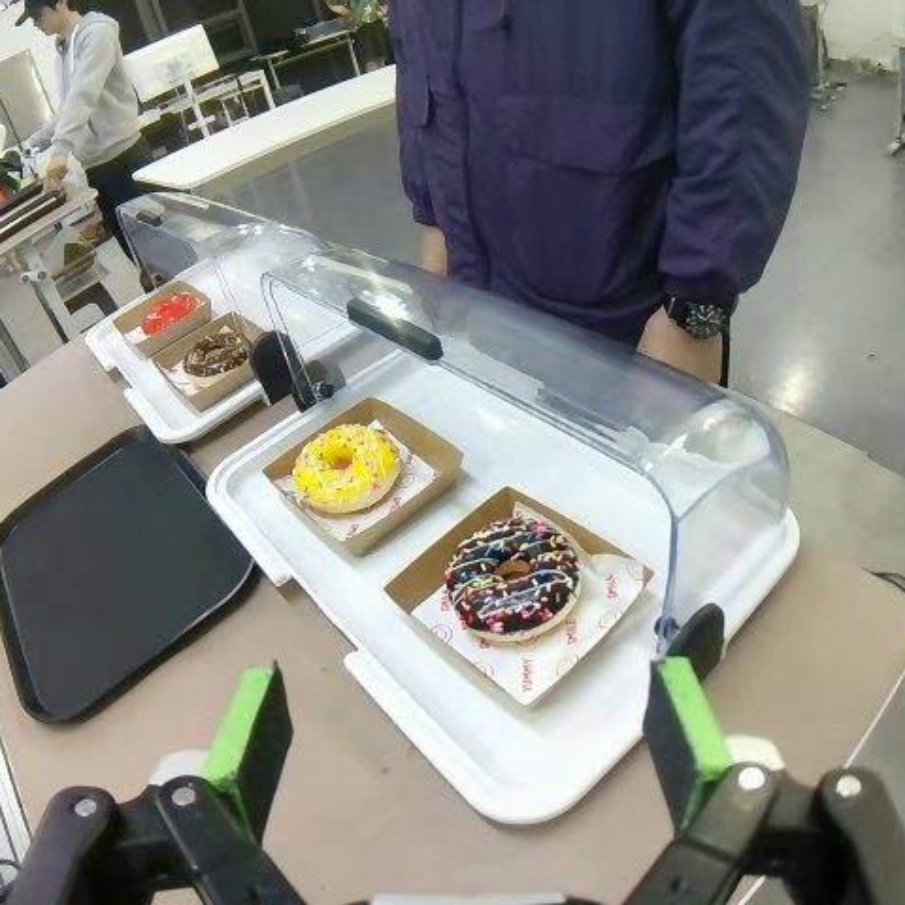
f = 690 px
Input: If the small brown cardboard holder @ (357, 532) stays put, which way does the black tray @ (114, 564) go to reach it, right or left? Return JSON.
Output: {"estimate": "right"}
Input: In relation to the black tray @ (114, 564), is the yellow donut right or left in the image? Return JSON.
Output: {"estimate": "right"}
Input: For the white display tray @ (521, 764) to end up at the small brown cardboard holder @ (357, 532), does it shift right or left? Return JSON.
Output: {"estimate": "left"}
Input: Fingers open to 5 cm. Is the yellow donut too wide for them? Return JSON.
Output: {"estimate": true}
Input: Does the white display tray @ (521, 764) need to move down or up in the image so that it reaches the yellow donut? Return JSON.
Output: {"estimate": "up"}
Input: With the white display tray @ (521, 764) as the fixed target, is the small brown cardboard holder @ (357, 532) moved down or up in the image? Return JSON.
Output: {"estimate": "down"}
